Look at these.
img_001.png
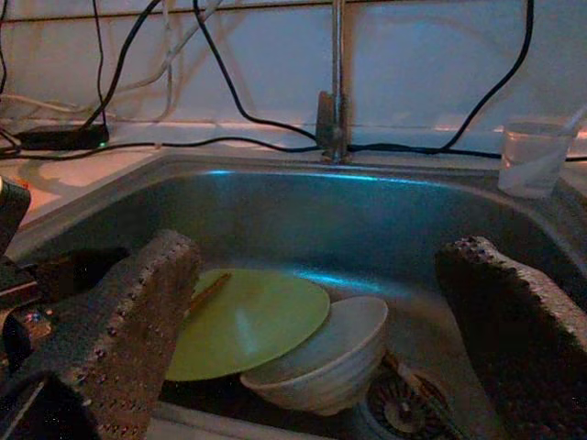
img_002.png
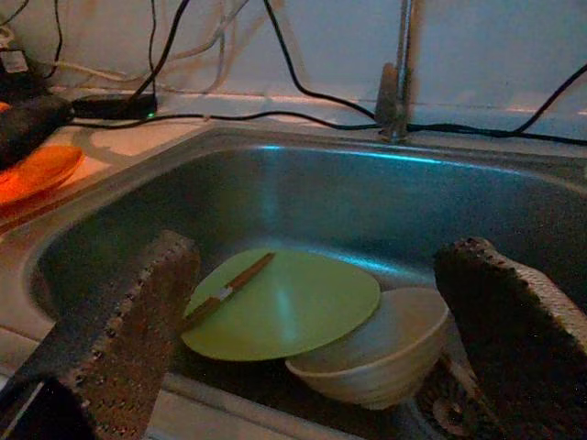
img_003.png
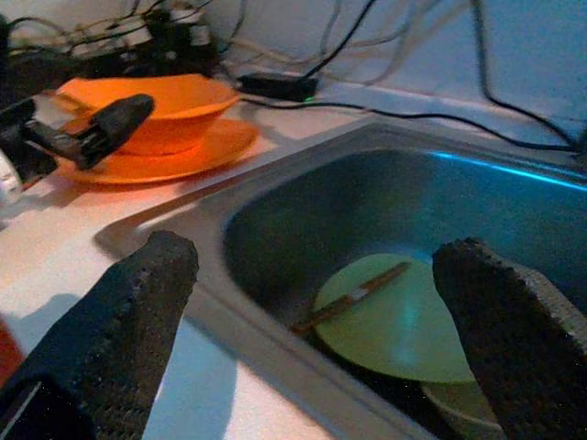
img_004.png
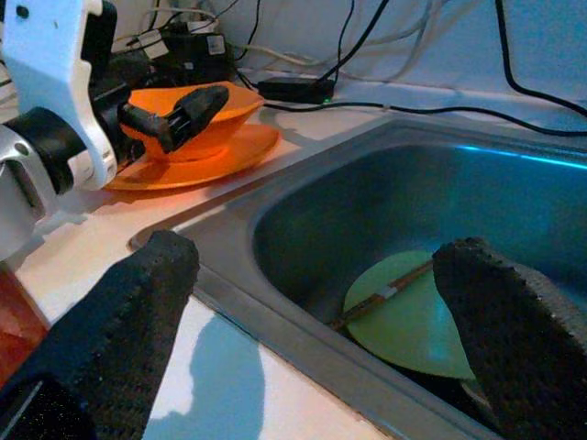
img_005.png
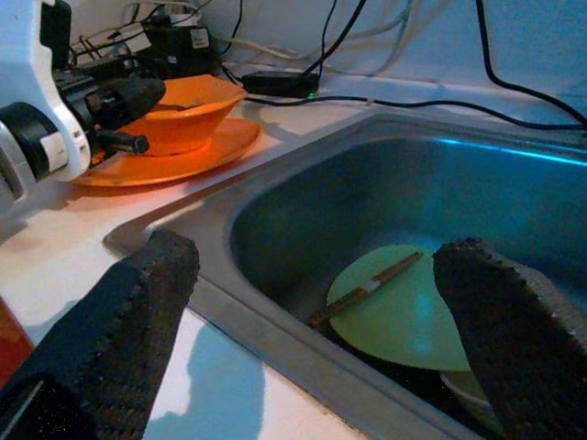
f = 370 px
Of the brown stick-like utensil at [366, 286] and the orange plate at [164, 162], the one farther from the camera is the brown stick-like utensil.
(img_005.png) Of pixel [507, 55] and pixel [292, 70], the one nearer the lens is pixel [507, 55].
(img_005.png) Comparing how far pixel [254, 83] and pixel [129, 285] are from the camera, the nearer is pixel [129, 285].
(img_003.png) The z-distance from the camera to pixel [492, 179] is 0.424 m.
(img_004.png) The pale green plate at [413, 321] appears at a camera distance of 0.401 m.
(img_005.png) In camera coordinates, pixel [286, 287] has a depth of 0.397 m.
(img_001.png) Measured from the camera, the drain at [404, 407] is 0.388 m away.
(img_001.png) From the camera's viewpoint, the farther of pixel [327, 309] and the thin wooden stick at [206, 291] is the thin wooden stick at [206, 291].
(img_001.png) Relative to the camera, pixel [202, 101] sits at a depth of 0.577 m.
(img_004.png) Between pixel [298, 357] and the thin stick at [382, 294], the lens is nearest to pixel [298, 357].
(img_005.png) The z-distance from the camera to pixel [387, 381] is 0.169 m.
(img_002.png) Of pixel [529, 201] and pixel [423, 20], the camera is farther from pixel [423, 20].
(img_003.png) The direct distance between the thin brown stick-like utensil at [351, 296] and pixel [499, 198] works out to 0.205 m.
